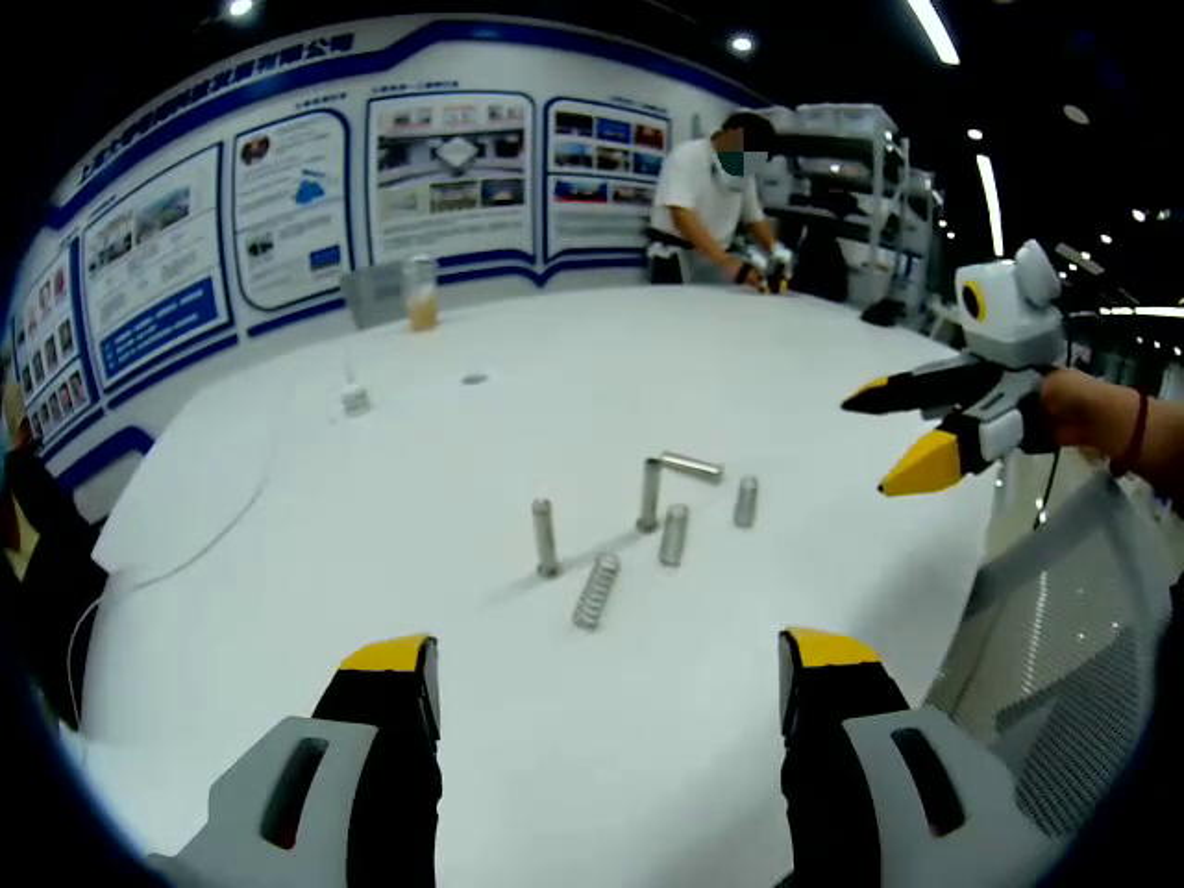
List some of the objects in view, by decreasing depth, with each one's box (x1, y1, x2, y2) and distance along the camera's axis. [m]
- wall poster: [546, 98, 670, 259]; 2.002 m
- wall poster: [366, 92, 533, 265]; 1.599 m
- clear plastic bottle: [403, 253, 438, 333]; 0.757 m
- metal pin: [659, 451, 723, 483]; 0.334 m
- metal pin: [733, 475, 758, 529]; 0.308 m
- metal pin: [636, 459, 662, 533]; 0.281 m
- metal pin: [659, 503, 688, 566]; 0.266 m
- metal spring: [572, 553, 620, 631]; 0.245 m
- metal pin: [533, 500, 561, 577]; 0.242 m

